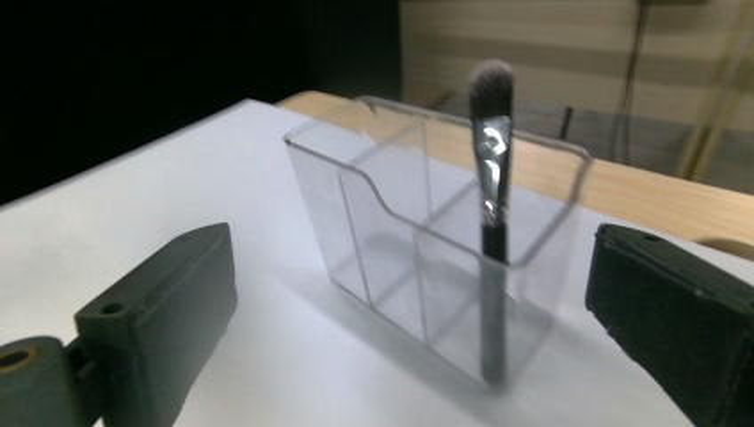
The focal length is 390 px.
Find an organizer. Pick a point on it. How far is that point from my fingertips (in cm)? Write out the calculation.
Where the fingertips would meet: pixel (406, 235), depth ~ 11.2 cm
Organizer: pixel (383, 155), depth ~ 18.6 cm
Forward = object depth - fingertip depth = 18.6 - 11.2 = 7.4 cm
Right of the fingertips ~ -0.5 cm
Down from the fingertips ~ -3.4 cm
Total distance = sqrt(forward**2 + right**2 + down**2) = sqrt(7.4**2 + (-0.5)**2 + (-3.4)**2) = 8.2 cm
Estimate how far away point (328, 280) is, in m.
0.25
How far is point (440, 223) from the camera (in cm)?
16.1
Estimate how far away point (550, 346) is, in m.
0.19
